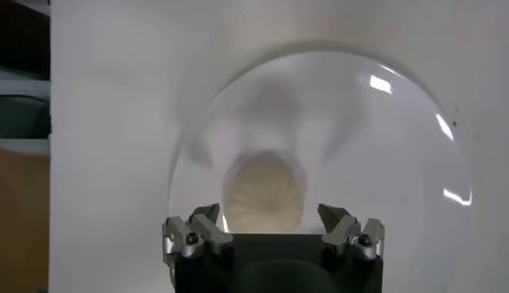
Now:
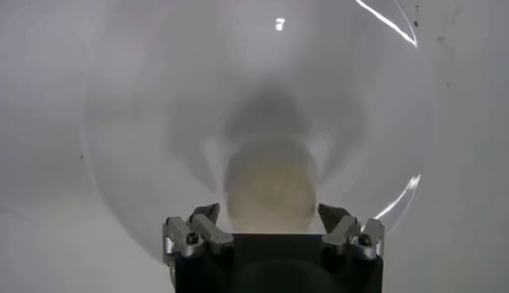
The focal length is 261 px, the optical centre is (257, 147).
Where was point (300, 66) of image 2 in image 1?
[354, 161]
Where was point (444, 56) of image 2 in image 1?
[482, 153]
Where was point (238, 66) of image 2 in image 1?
[301, 160]
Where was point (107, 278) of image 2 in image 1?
out of view
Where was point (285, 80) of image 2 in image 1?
[341, 173]
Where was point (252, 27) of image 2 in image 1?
[315, 127]
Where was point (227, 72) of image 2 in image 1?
[292, 165]
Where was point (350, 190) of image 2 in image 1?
[394, 271]
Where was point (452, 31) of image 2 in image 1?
[490, 130]
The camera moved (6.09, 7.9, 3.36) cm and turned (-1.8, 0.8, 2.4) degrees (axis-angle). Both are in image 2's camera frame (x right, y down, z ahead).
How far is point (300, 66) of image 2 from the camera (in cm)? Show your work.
Match in image 1: (354, 161)
Lens distortion: small
Without the rotation = (354, 161) rotated by (1.8, -0.8, -2.4) degrees = (350, 149)
Parallax in y = 149 - 66 = 83 px
Pixels from centre = 149 - 147 = 2 px
Depth = (focal length · move down - pixels from centre · move ahead) / parallax = (261 · 7.9 - 2 · 3.36) / 83 = (2061.9 - 6.72) / 83 = 2055.18 / 83 = 24.8 cm
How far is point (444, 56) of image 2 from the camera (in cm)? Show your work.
Match in image 1: (482, 153)
Lens distortion: small
Without the rotation = (482, 153) rotated by (1.8, -0.8, -2.4) degrees = (476, 136)
Parallax in y = 136 - 56 = 80 px
Pixels from centre = 136 - 147 = -11 px
Depth = (focal length · move down - pixels from centre · move ahead) / parallax = (261 · 7.9 - (-11) · 3.36) / 80 = (2061.9 - (-36.96)) / 80 = 2098.86 / 80 = 26.2 cm
